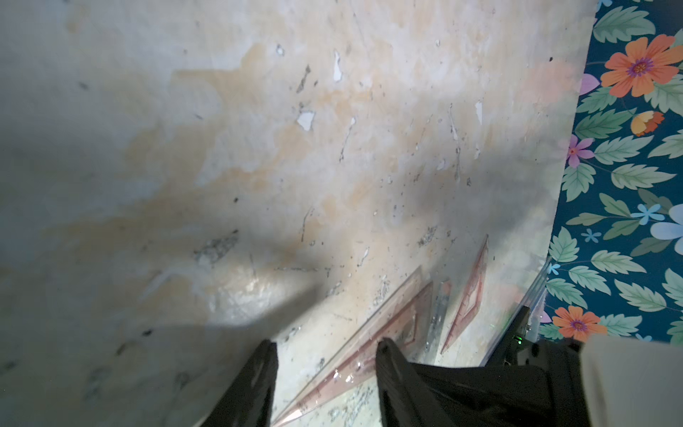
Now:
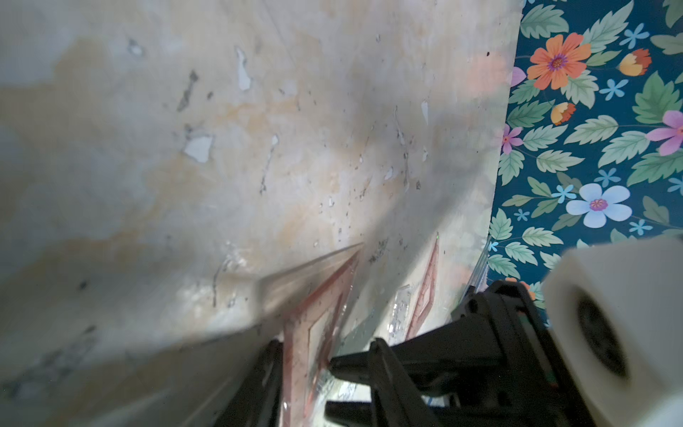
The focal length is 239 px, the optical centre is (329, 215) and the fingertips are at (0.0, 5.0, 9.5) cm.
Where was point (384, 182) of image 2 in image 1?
[436, 172]
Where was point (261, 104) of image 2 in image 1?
[347, 92]
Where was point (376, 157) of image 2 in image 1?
[430, 147]
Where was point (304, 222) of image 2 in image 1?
[368, 192]
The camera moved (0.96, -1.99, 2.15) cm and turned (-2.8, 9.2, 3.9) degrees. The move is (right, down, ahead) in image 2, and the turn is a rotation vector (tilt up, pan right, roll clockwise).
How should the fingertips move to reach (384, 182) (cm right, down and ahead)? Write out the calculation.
Same point in image 1: (436, 172)
Lens distortion: small
With the camera's turn undone = (436, 172) rotated by (2.8, -9.2, -3.9) degrees = (390, 157)
Shift in y = 157 - 182 = -25 px
Pixels from centre = 157 - 215 = -58 px
Depth = (focal length * move down - pixels from centre * move ahead) / shift = (239 * (-1.99) - (-58) * 2.15) / (-25) = (-475.61 - (-124.7)) / (-25) = -350.91 / (-25) = 14.0 cm
Right of the camera = (x - centre x) * depth / focal length = (384 - 329) * 14.0 / 239 = 3.2 cm
Down from the camera = (y - centre y) * depth / focal length = (182 - 215) * 14.0 / 239 = -1.9 cm
Offset = (right, down, depth) - fingertips = (3.2, -1.9, 14.0) - (0.0, 5.0, 9.5) = (3.2, -6.9, 4.5) cm
Between the fingers? no
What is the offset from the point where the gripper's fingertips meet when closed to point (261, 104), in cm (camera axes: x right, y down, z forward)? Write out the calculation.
Same point in image 1: (347, 92)
Lens distortion: small
With the camera's turn undone = (347, 92) rotated by (2.8, -9.2, -3.9) degrees = (299, 77)
Shift in x = 299 - 261 = 38 px
Pixels from centre = 299 - 329 = -30 px
Depth = (focal length * move right - pixels from centre * move ahead) / shift = (239 * 0.96 - (-30) * 2.15) / 38 = (229.44 - (-64.5)) / 38 = 293.94 / 38 = 7.7 cm
Right of the camera ≈ -2.2 cm
Down from the camera ≈ -3.4 cm
Offset = (right, down, depth) - fingertips = (-2.2, -3.4, 7.7) - (0.0, 5.0, 9.5) = (-2.2, -8.4, -1.8) cm
Between the fingers? no
